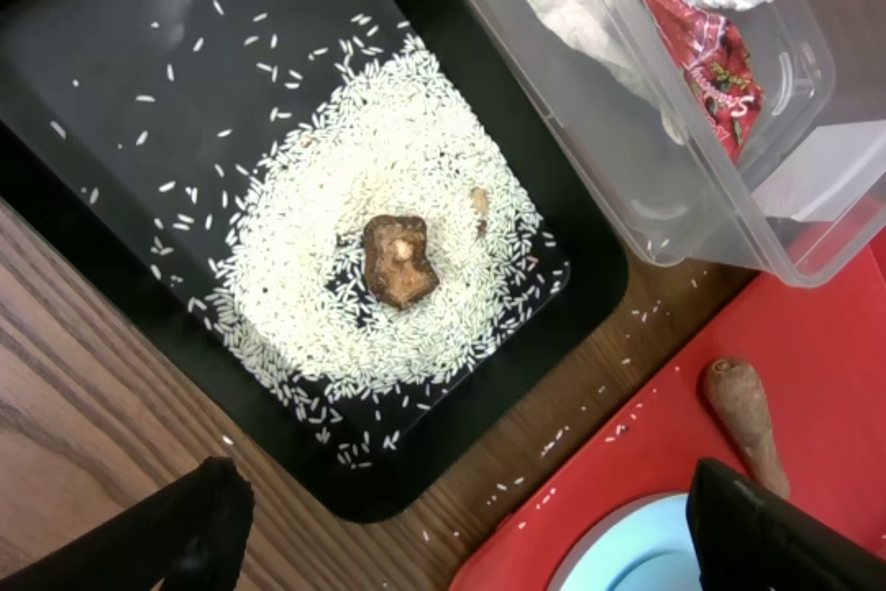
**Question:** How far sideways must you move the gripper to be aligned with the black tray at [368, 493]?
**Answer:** Roughly 5 centimetres to the left.

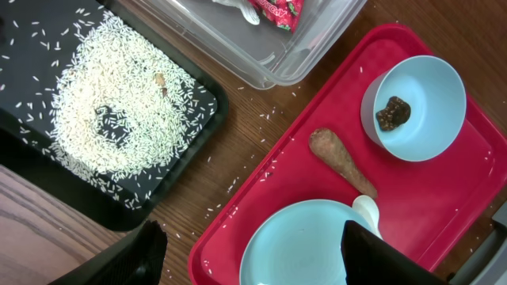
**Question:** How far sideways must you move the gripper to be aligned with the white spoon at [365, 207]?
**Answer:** Roughly 15 centimetres to the right.

